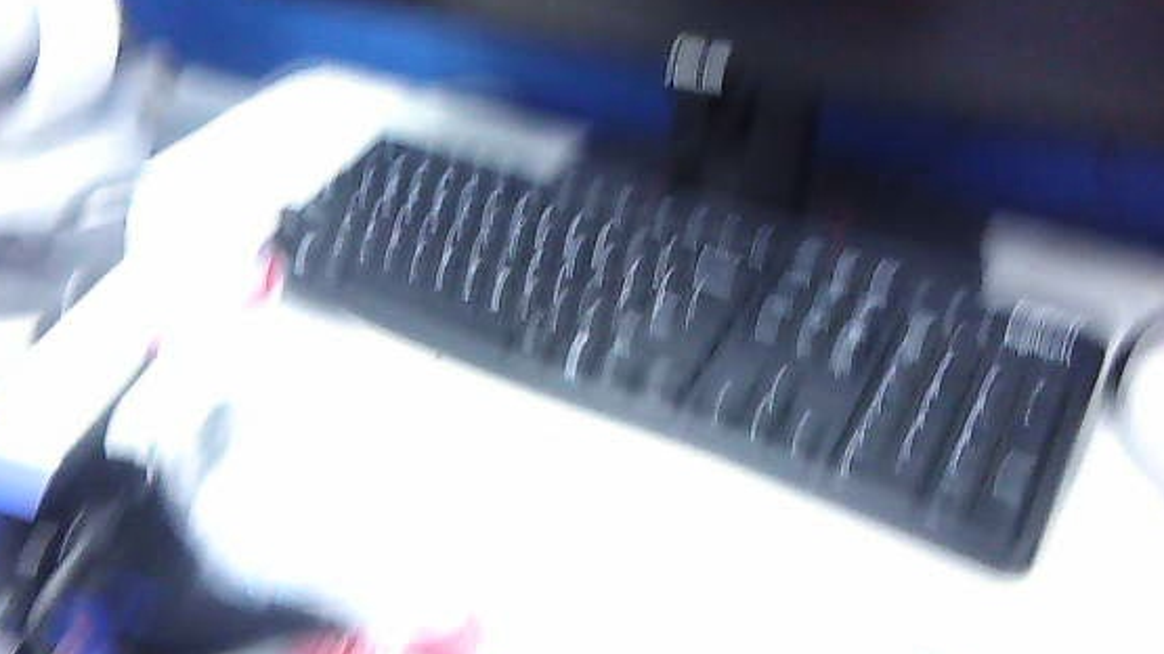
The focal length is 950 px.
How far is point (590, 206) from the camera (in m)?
0.548
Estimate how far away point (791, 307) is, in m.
0.474
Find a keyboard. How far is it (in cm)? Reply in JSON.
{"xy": [839, 361], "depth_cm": 44.6}
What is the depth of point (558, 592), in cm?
39.5
